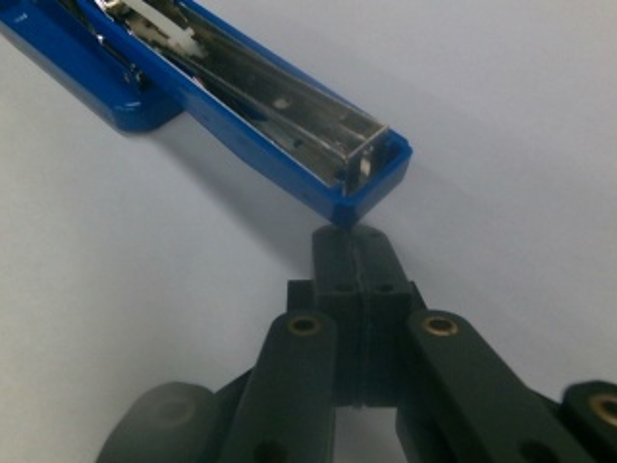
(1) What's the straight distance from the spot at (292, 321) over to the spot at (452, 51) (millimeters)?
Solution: 142
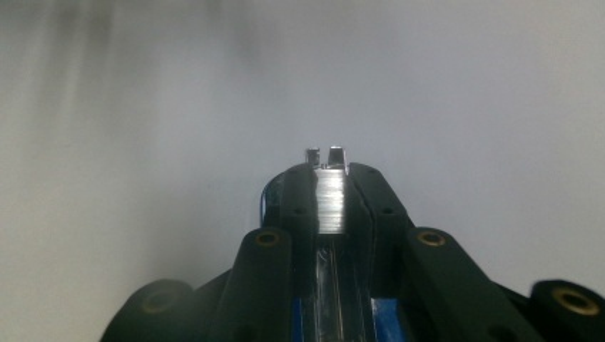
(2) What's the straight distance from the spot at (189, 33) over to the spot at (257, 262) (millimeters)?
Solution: 194
